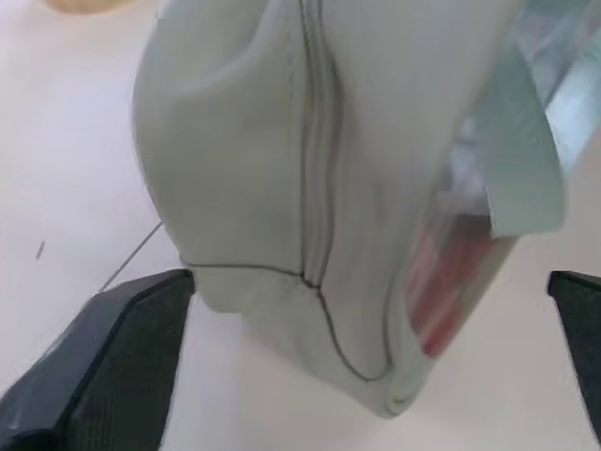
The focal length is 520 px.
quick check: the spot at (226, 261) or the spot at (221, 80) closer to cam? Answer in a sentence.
In this photo, of the spot at (226, 261) and the spot at (221, 80), the one closer to the camera is the spot at (221, 80).

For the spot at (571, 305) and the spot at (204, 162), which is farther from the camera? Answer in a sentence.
In this photo, of the spot at (571, 305) and the spot at (204, 162), the more distant one is the spot at (204, 162).

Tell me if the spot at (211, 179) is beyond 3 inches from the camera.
Yes.

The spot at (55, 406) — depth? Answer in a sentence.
The spot at (55, 406) has a depth from the camera of 2.3 inches.

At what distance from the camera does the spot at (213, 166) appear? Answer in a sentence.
Along the camera's viewing axis, the spot at (213, 166) is 5.3 inches out.

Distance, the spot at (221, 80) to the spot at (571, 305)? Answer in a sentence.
Taking depth into account, the spot at (221, 80) and the spot at (571, 305) are 3.6 inches apart.

